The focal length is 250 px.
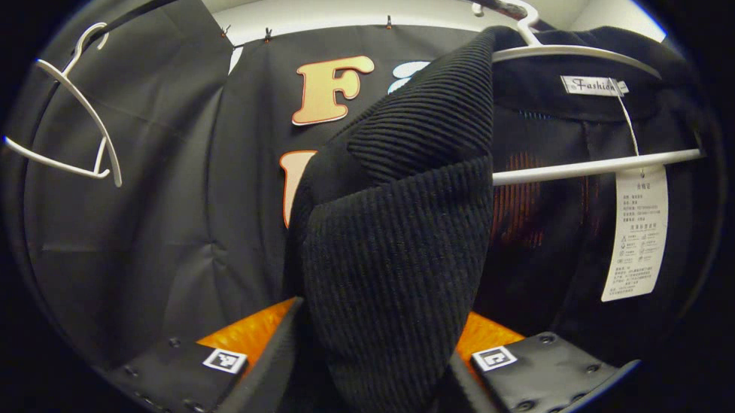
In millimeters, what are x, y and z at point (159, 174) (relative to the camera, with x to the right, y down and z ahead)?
(-614, -91, 505)

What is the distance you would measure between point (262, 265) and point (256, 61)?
0.95 meters

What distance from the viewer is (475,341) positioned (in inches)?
3.39

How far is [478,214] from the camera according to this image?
0.284 ft

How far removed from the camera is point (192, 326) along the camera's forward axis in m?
0.51

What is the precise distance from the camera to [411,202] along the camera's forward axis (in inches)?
3.42

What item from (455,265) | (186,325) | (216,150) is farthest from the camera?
(216,150)

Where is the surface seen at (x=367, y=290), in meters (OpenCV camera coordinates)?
(0.000, 0.039, 0.091)

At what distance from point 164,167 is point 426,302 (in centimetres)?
79.1

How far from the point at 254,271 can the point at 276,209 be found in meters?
0.26

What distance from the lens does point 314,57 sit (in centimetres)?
75.1

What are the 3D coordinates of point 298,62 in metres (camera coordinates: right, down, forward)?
(-0.271, -0.640, 0.757)

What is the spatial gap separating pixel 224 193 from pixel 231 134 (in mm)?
249

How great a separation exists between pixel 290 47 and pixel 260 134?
476mm

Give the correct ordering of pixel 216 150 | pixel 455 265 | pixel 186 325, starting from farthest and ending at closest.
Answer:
pixel 216 150 > pixel 186 325 > pixel 455 265

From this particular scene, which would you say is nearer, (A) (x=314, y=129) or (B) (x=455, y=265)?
(B) (x=455, y=265)

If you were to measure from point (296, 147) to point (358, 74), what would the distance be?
0.37 metres

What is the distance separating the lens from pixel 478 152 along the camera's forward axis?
0.09 metres

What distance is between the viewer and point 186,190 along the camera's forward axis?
61.5 centimetres

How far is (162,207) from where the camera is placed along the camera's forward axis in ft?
1.72

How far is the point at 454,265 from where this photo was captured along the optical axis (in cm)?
8.5

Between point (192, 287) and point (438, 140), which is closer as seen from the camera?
point (438, 140)
